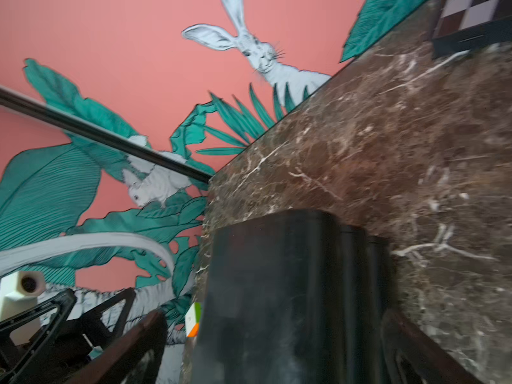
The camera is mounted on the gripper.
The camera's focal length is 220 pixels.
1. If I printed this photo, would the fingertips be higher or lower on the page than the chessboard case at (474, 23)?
The fingertips are lower in the photo.
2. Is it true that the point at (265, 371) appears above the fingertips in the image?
No.
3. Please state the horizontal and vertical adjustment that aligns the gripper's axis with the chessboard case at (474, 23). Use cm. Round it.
In the gripper frame, pointing the fingers straight at the chessboard case at (474, 23) calls for a shift of 24 cm to the right and 15 cm up.
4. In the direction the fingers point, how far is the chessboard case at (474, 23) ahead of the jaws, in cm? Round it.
Around 26 cm forward.
